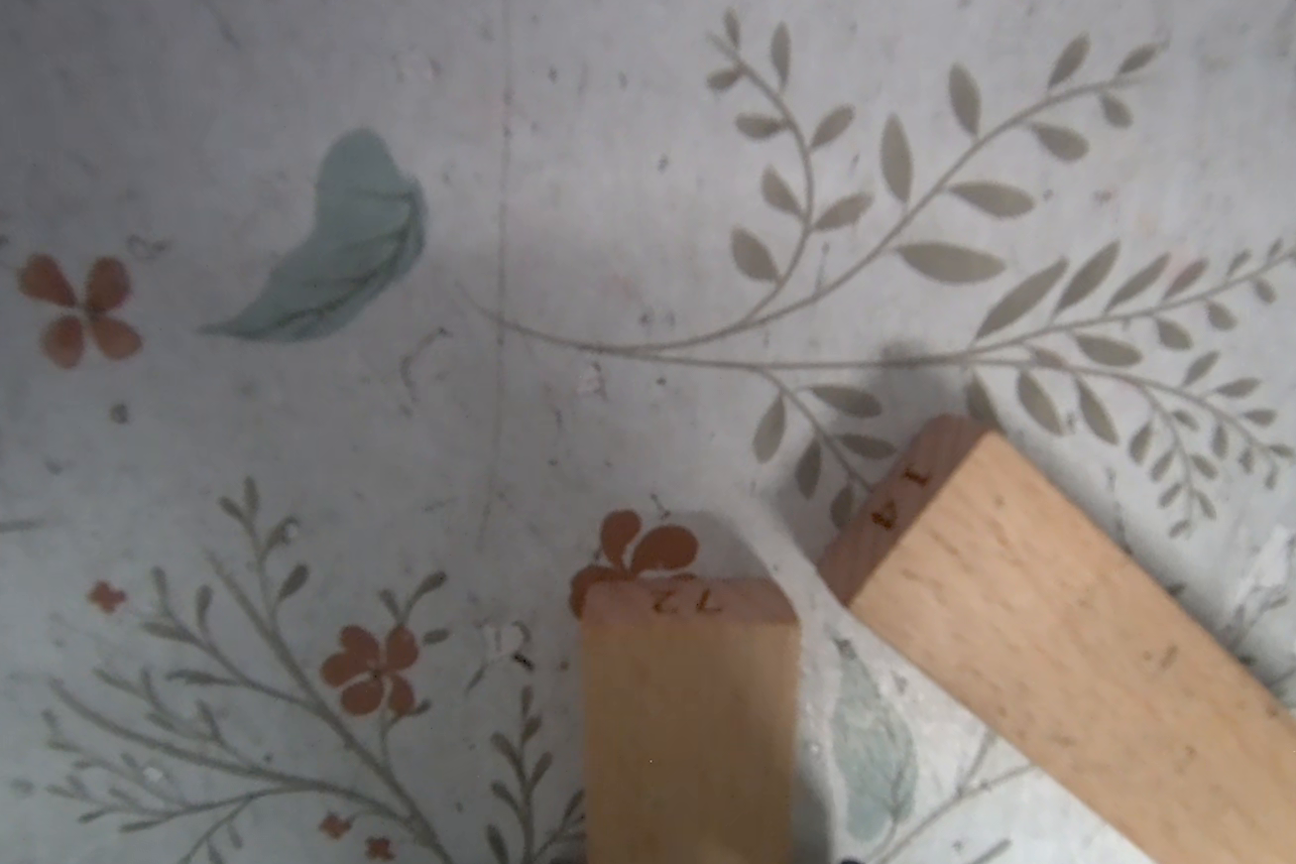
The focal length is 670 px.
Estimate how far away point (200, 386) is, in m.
0.08
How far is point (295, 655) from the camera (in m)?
0.09
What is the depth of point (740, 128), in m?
0.08
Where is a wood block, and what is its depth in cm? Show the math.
Location: (979, 572)
Endpoints: (1023, 753), (1168, 596)
Span in the image = sqrt((1168 - 1023)**2 + (753 - 596)**2) = 214 px
Actual span ~ 2.4 cm
Depth = focal length * actual span / span in the image = 670 * 2.4 / 214 = 7.5 cm
